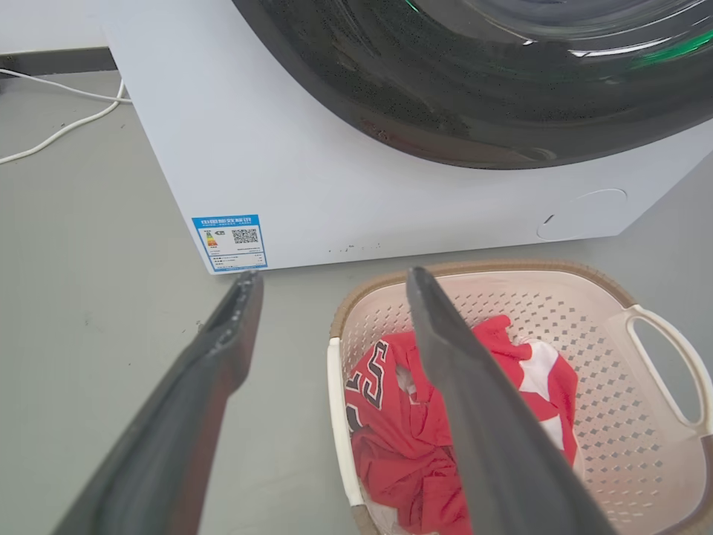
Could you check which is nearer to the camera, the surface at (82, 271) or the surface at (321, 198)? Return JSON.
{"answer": "surface at (321, 198)"}
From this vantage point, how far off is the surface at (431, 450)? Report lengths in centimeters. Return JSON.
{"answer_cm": 35.8}
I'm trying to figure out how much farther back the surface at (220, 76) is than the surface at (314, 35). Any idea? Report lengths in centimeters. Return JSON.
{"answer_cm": 4.0}
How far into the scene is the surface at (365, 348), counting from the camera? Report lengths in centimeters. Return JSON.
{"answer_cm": 40.0}
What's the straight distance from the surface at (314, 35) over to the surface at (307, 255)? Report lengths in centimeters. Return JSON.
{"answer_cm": 29.6}
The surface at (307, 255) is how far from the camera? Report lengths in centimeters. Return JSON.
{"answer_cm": 47.7}
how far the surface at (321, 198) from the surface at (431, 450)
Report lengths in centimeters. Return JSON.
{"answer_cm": 27.5}
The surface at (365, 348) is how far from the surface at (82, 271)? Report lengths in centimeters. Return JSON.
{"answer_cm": 42.9}
